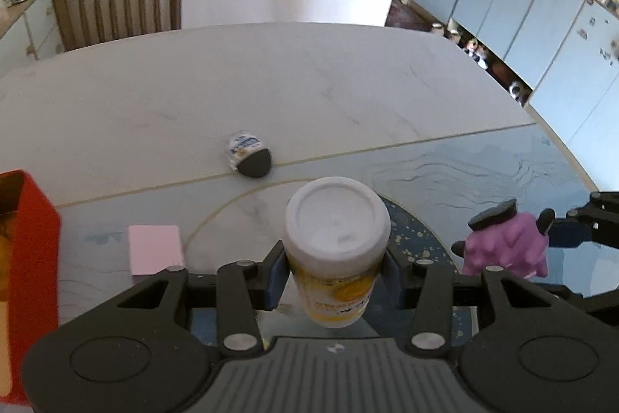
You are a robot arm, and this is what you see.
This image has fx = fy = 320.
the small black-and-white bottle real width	5 centimeters
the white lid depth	11 centimeters
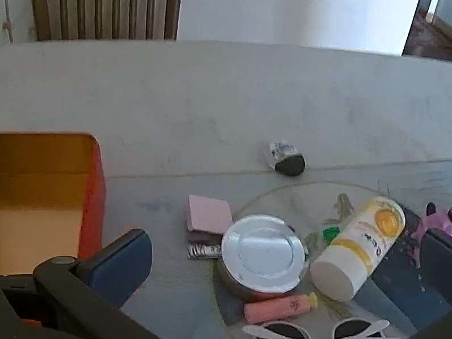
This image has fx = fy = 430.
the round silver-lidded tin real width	7 centimeters
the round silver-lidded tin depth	34 centimeters
